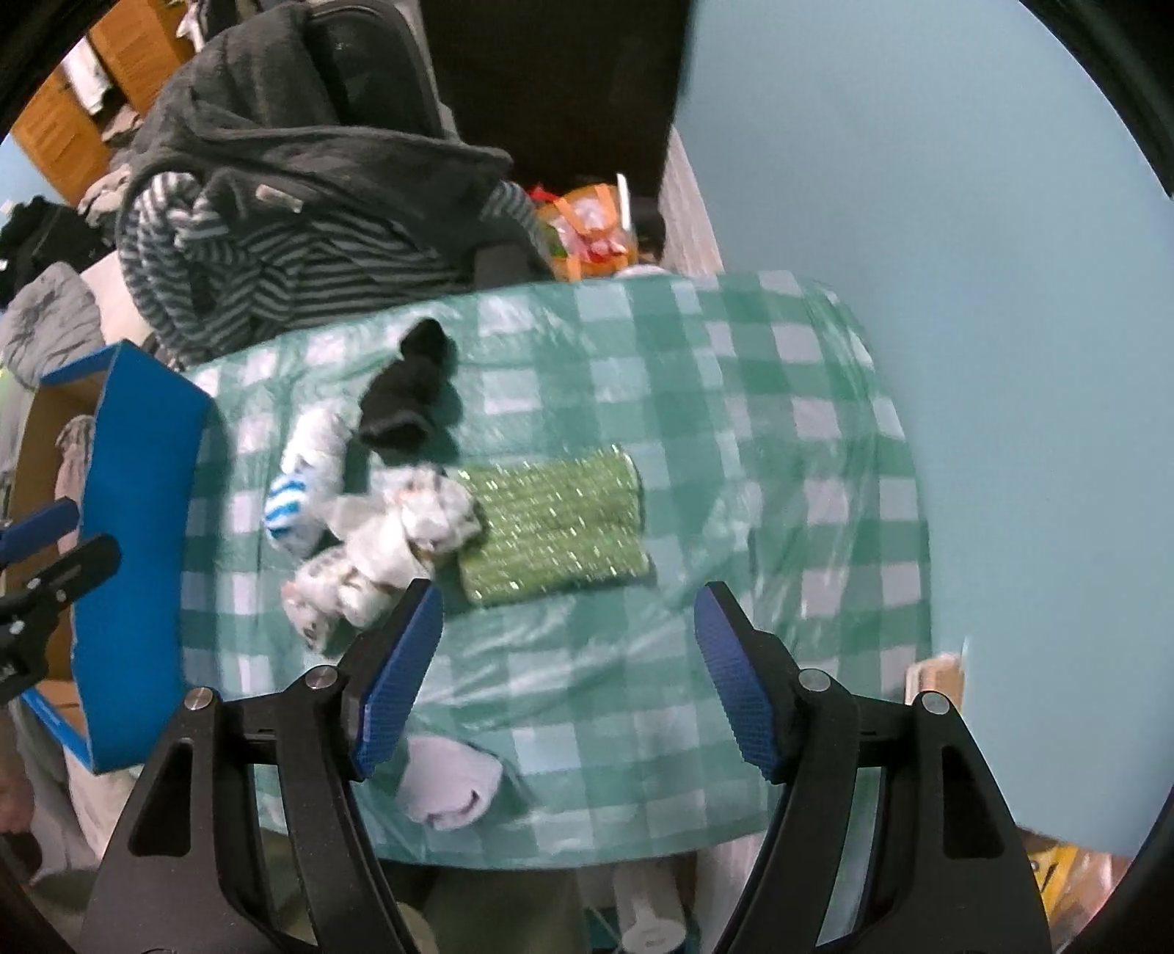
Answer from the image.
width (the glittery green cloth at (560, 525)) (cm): 9.1
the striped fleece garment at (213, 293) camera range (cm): 42.0
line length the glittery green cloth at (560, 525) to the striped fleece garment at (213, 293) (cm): 55.4
